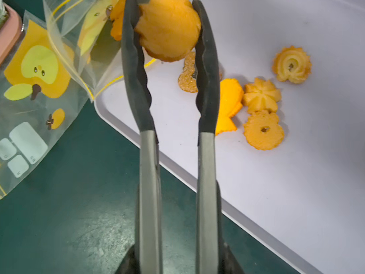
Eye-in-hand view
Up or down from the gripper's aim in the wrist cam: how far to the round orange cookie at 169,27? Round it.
Up by 8cm

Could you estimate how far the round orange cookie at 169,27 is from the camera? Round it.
12cm

